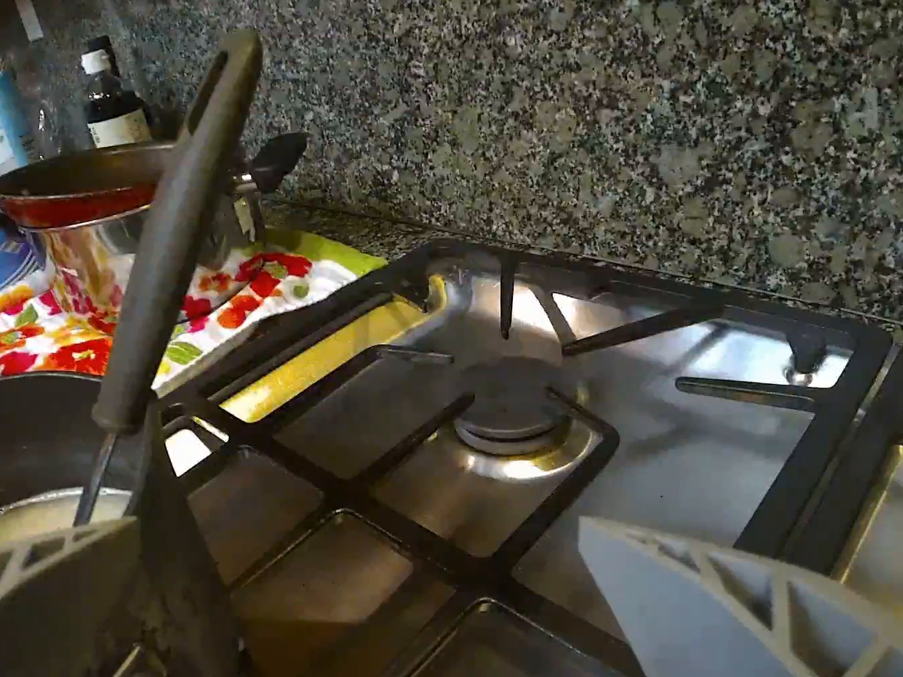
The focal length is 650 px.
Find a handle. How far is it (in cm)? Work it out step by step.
Location: (176, 223)
Edges: (105, 430), (245, 29)
Size in the image = √((245 − 105)² + (430 − 29)²) = 425 px
Real size ≈ 12.3 cm
Depth = focal length × real size / size in the image = 650 × 12.3 / 425 = 18.8 cm
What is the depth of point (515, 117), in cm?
47.3
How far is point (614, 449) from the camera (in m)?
0.28
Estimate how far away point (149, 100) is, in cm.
85.7
